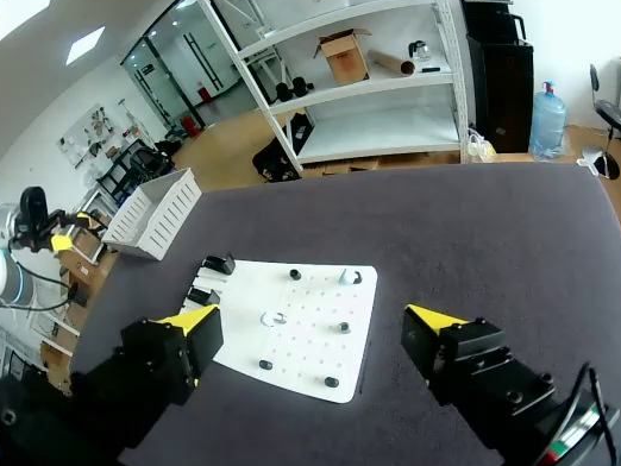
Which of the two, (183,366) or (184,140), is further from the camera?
(184,140)

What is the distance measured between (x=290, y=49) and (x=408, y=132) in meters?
1.01

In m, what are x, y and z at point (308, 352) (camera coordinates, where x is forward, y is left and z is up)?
(0.255, 0.003, -0.131)

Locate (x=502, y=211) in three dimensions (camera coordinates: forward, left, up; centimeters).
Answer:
(25.7, -25.0, 2.6)

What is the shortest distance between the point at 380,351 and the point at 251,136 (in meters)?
2.95

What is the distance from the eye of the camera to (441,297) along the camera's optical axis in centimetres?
23.6

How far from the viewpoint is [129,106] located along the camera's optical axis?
10.812ft

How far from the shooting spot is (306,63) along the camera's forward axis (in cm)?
148.5

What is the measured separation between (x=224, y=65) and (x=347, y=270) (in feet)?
13.39

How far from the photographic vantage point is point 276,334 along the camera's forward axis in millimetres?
283

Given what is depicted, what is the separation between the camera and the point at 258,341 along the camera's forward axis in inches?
11.21

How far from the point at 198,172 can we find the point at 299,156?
167.4cm

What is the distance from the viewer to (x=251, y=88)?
1317 mm

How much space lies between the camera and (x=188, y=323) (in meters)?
0.08

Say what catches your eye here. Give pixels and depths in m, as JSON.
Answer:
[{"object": "box", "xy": [157, 213], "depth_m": 0.486}, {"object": "board", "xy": [312, 356], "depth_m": 0.250}, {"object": "earbud", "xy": [346, 277], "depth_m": 0.293}]

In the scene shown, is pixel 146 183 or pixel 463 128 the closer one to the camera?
pixel 146 183

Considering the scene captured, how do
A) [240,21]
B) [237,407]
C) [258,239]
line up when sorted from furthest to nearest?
[240,21], [258,239], [237,407]

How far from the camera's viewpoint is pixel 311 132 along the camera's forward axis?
6.189 ft
